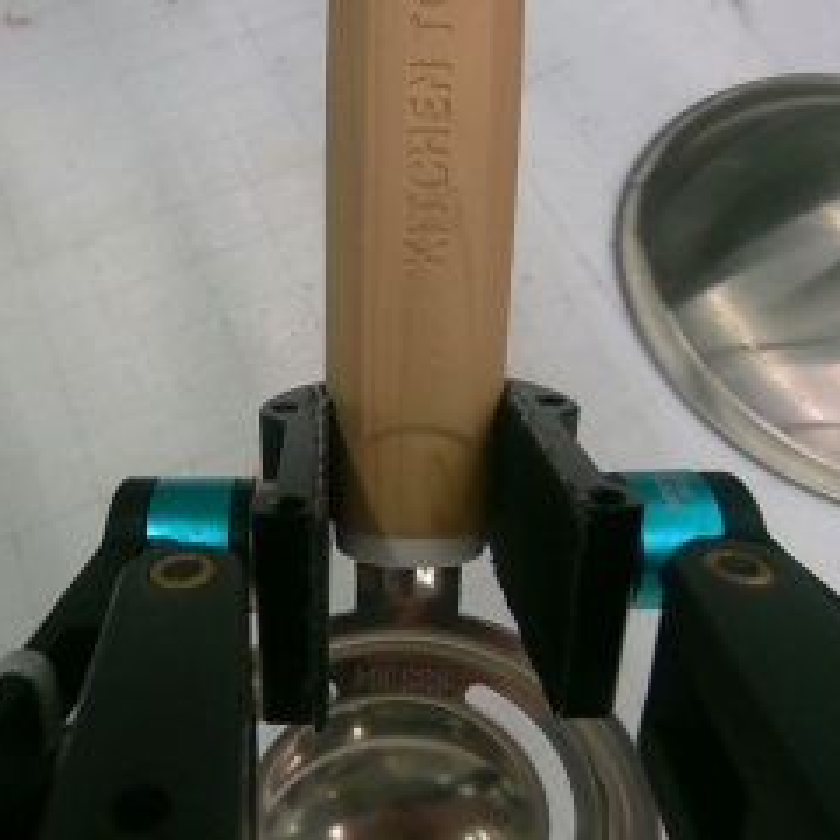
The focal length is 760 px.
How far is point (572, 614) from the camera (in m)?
0.075
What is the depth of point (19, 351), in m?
0.213
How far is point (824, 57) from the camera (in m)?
0.250
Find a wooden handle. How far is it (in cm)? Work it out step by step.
Position in the image: (421, 54)
Opposite edges: (327, 283), (509, 283)
Size in the image = 509 - 327 = 182 px
Actual size: about 2.2 cm
Depth = focal length * actual size / size in the image = 760 * 2.2 / 182 = 9.2 cm
